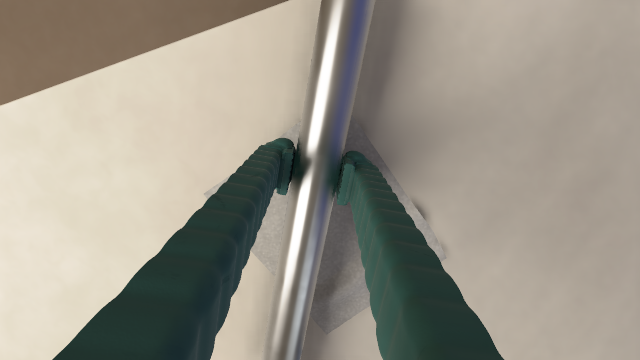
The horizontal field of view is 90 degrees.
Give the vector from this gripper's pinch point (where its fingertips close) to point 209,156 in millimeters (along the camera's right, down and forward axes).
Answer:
(-118, -17, 49)

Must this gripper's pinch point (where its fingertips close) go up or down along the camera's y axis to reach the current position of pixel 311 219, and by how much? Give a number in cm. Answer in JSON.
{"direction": "down", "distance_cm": 4.5}

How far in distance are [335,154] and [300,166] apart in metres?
0.033

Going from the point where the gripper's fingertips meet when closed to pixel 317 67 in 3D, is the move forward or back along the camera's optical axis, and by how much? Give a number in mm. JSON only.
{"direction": "back", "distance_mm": 40}

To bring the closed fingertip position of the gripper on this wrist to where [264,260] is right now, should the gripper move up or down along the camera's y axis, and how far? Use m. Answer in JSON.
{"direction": "down", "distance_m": 0.106}

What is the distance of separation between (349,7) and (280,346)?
32.4 centimetres

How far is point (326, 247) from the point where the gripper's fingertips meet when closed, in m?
0.118

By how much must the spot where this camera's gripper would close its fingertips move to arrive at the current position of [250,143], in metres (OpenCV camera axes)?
(-0.072, -0.031, 0.045)

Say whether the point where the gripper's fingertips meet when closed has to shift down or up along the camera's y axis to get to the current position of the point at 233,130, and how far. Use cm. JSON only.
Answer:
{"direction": "up", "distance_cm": 4.5}

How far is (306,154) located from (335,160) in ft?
0.087

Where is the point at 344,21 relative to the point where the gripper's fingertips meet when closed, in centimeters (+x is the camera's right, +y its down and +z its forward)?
(2.3, -11.4, -5.5)

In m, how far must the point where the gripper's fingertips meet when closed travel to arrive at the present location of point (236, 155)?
0.102

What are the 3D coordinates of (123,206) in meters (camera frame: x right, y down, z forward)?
(-0.226, 0.031, 0.367)

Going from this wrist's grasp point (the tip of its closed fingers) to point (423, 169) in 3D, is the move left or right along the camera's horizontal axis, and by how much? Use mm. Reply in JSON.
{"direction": "right", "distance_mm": 119}

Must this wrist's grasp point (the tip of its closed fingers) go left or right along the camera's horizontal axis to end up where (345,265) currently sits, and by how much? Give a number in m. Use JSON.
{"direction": "right", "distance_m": 0.035}

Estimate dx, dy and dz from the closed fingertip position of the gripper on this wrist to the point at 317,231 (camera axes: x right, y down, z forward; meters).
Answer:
(0.001, 0.057, -0.004)

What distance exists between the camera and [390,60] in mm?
326

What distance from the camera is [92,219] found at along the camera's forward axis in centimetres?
37.1

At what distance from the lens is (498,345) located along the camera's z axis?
0.416 metres

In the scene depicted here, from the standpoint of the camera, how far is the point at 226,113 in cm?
34.0
